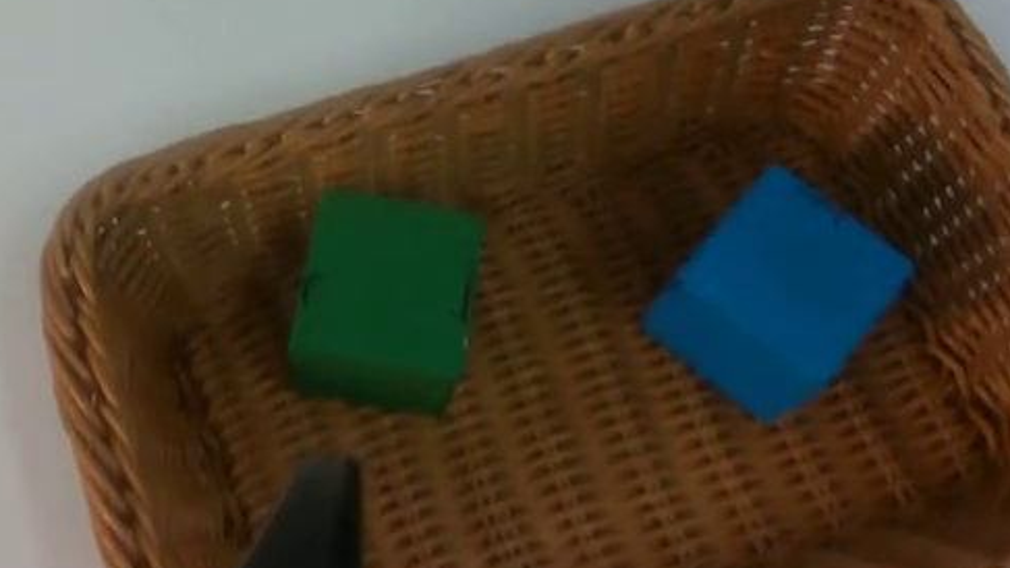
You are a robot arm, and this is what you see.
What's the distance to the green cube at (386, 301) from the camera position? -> roughly 355 mm
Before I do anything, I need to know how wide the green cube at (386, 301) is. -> roughly 48 mm
